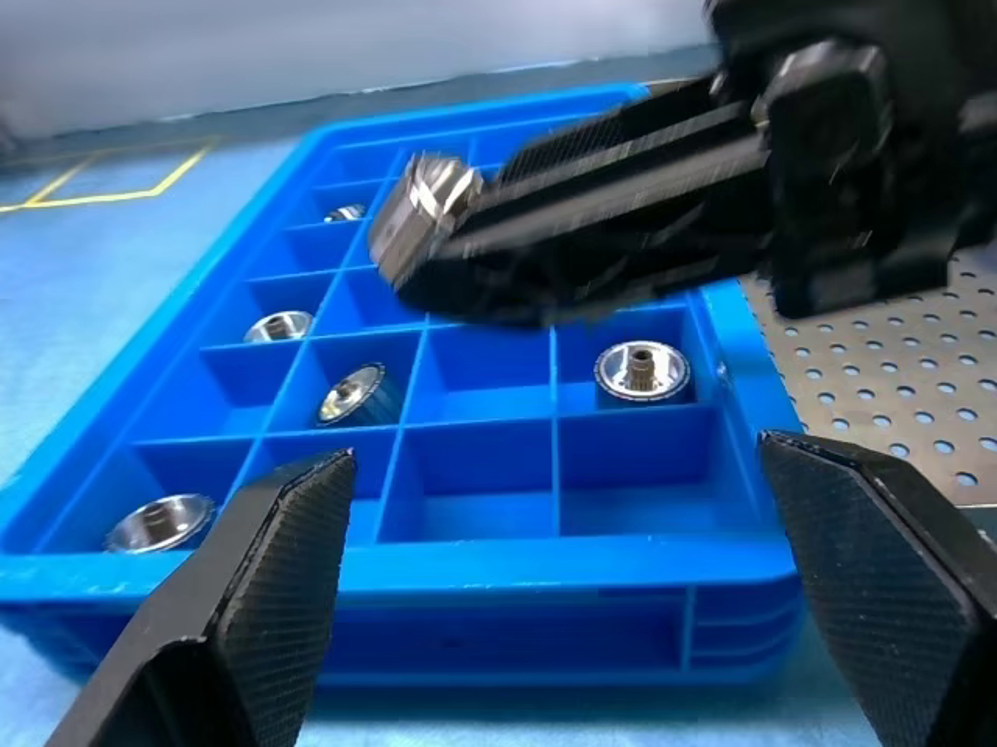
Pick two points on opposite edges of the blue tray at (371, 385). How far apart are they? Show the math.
Actual size ≈ 22.2 cm
Edges: (90, 388), (779, 383)
Size in the image = √((779 − 90)² + (388 − 383)²) = 689 px
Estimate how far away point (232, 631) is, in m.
0.062
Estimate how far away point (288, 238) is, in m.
0.328
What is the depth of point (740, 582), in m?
0.123
